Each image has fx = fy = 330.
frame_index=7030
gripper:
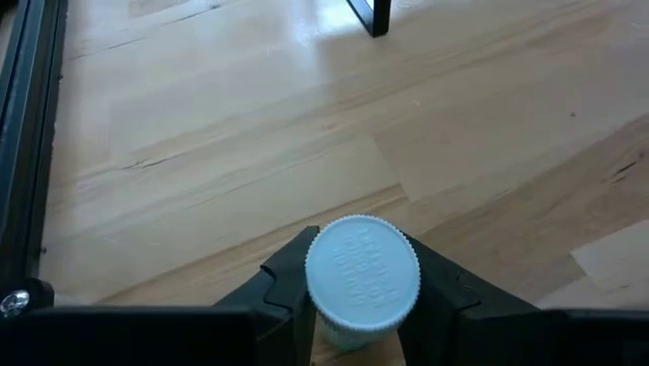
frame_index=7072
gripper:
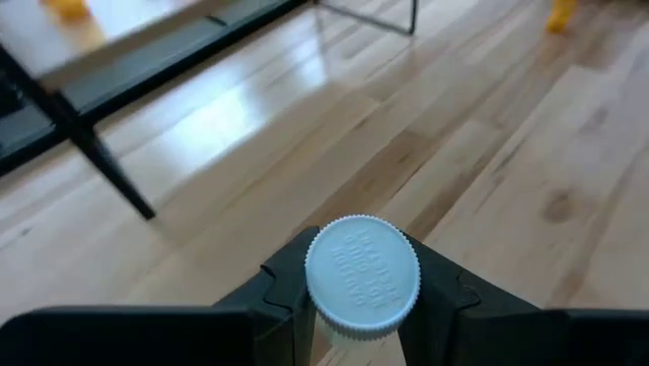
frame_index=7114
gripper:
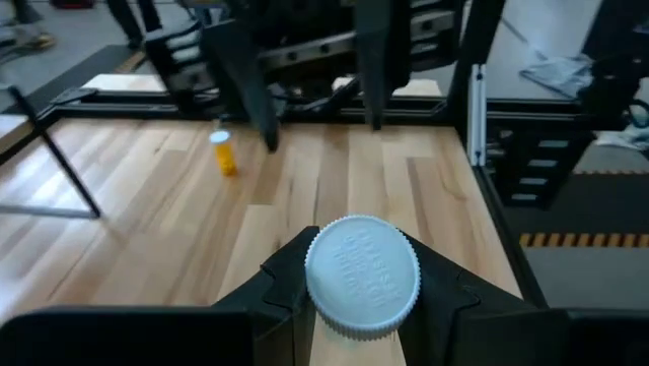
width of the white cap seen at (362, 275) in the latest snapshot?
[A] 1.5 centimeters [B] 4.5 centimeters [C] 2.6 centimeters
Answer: C
